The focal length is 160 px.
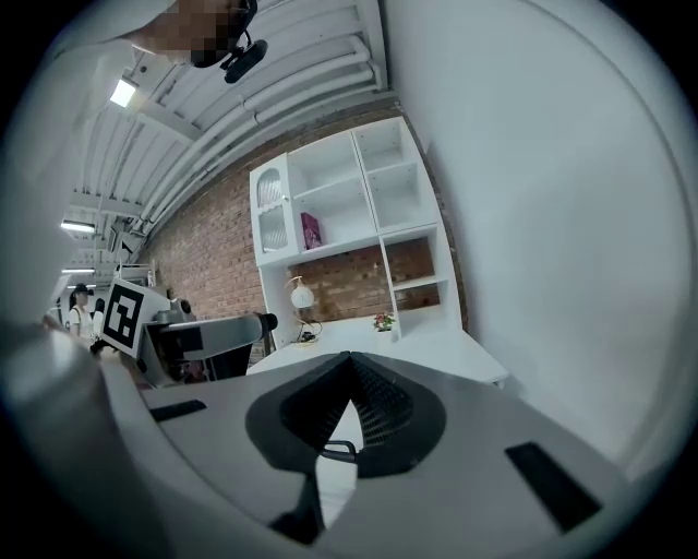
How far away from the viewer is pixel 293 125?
1.218 m

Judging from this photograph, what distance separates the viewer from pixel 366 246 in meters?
1.025

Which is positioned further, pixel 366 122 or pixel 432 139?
pixel 366 122

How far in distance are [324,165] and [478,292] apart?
1279mm

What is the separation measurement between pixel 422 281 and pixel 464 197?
1.641ft

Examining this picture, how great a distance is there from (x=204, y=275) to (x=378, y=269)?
6.273 feet

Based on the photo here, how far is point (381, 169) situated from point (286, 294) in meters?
0.974

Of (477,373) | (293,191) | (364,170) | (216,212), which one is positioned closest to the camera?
(477,373)

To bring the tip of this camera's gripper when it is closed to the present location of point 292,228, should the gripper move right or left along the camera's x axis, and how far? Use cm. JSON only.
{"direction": "left", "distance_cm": 31.1}

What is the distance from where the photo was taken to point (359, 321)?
1054 millimetres

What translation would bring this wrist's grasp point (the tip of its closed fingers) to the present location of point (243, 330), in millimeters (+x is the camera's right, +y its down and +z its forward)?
(-88, -4, 20)

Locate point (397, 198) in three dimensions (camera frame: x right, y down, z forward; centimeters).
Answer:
(28.9, -48.2, 96.5)

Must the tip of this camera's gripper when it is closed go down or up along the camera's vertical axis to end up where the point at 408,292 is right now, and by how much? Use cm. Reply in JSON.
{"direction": "down", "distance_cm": 6.1}

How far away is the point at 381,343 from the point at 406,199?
85.3cm

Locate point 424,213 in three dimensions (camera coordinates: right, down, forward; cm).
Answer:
(40.5, -33.9, 84.0)

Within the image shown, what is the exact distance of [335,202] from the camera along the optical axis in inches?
39.70

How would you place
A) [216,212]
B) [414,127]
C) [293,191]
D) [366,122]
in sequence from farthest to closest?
[216,212]
[366,122]
[414,127]
[293,191]

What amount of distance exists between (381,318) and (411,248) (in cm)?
52.9

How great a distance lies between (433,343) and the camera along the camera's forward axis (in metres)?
0.648

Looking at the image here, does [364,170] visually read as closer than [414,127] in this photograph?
Yes

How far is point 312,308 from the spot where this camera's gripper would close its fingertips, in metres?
1.164

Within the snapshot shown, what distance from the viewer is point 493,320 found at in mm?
652

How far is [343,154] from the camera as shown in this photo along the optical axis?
0.964m

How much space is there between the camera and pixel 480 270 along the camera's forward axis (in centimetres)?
72.7

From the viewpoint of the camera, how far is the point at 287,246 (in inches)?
33.91

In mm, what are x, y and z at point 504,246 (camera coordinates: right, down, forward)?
(598, -112, 504)

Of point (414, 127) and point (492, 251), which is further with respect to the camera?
point (414, 127)
